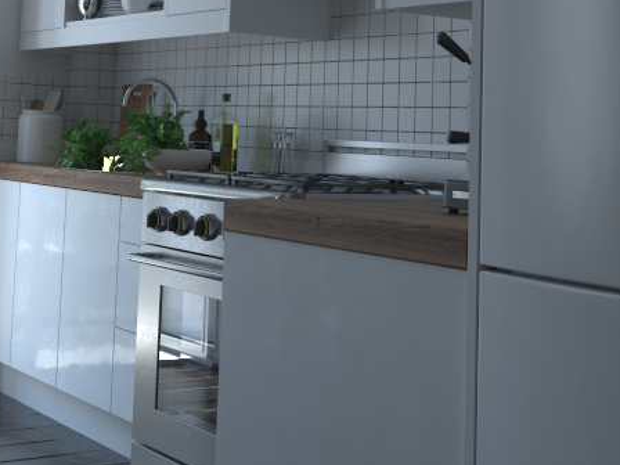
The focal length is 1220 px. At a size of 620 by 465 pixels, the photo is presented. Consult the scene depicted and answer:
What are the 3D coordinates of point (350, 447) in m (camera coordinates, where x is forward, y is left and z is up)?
(2.47, -0.07, -0.40)

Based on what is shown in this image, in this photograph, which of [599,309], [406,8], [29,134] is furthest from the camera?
[29,134]

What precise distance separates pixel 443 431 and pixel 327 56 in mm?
1839

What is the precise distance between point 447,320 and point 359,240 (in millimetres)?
270

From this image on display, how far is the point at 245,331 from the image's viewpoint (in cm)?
275

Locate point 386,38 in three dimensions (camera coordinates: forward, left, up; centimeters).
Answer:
(363, -23, 58)

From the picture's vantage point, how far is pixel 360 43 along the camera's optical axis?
373cm

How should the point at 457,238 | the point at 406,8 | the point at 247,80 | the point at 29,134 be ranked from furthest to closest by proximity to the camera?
1. the point at 29,134
2. the point at 247,80
3. the point at 406,8
4. the point at 457,238

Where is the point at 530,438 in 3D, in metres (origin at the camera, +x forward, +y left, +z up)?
(2.07, -0.35, -0.32)

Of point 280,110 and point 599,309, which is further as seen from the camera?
point 280,110

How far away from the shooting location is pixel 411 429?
2327 millimetres

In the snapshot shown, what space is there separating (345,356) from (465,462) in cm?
36

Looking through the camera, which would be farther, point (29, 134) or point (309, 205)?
point (29, 134)

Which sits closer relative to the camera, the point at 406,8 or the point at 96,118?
the point at 406,8

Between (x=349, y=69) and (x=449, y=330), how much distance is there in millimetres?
1674

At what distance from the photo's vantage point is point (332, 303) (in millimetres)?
2504

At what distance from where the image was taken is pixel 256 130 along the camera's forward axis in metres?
4.18

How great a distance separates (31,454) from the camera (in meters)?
3.97

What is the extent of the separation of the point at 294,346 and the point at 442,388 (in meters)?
0.44

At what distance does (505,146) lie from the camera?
2.09m

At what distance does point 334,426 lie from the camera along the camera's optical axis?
2507 millimetres

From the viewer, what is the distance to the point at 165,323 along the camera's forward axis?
3.39 metres

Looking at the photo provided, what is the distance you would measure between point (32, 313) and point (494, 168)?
2685mm
